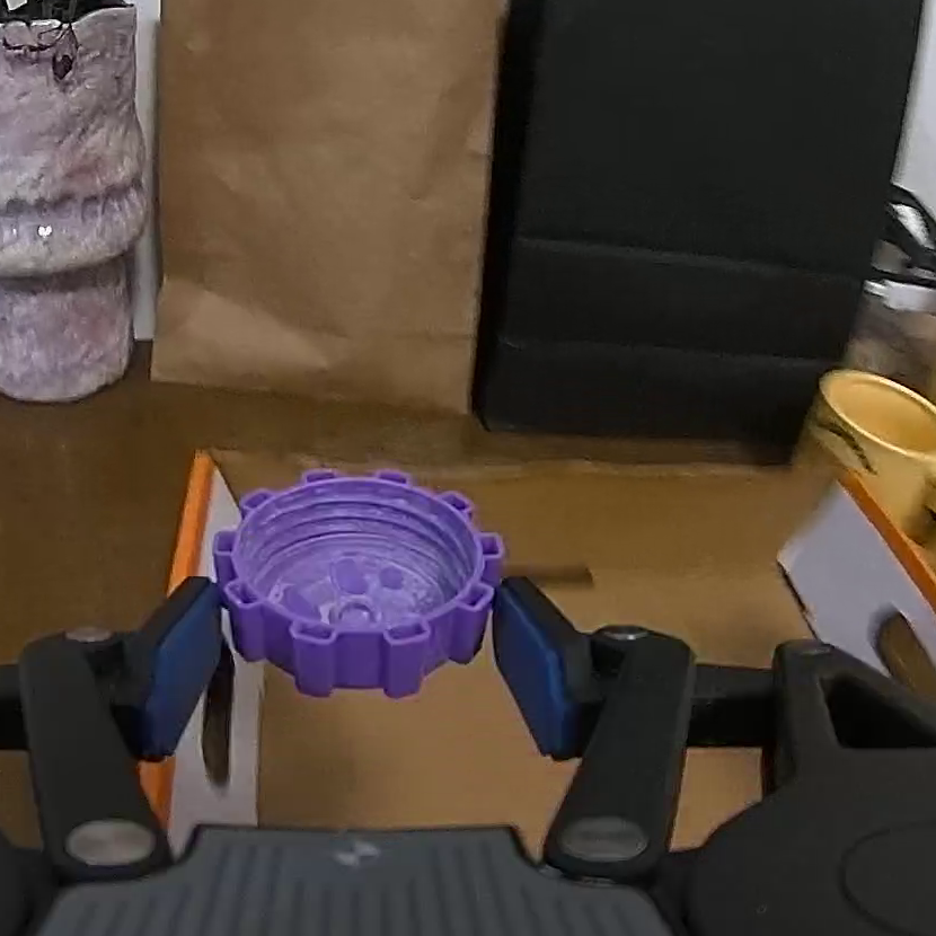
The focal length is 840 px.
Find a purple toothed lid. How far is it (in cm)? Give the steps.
Pixel: (350, 582)
Edges: (218, 583), (495, 583)
Apparent size = 495 - 218 = 277 px
Real size ≈ 4.8 cm
Depth = focal length * real size / apparent size = 840 * 4.8 / 277 = 14.6 cm
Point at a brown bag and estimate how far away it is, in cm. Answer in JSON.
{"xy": [324, 108], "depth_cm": 48.0}
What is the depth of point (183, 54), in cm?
48.2
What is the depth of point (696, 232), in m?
0.473
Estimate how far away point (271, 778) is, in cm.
30.1
